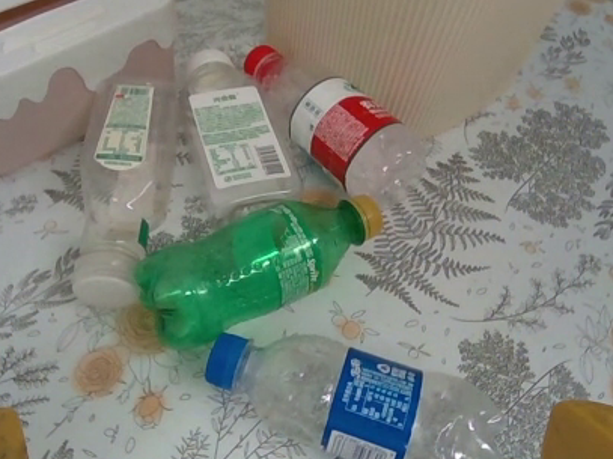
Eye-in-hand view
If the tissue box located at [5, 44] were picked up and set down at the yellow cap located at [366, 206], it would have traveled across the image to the right.
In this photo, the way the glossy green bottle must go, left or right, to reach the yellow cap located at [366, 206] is right.
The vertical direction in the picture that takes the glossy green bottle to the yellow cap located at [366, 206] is up.
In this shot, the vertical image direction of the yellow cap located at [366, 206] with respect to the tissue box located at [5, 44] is down.
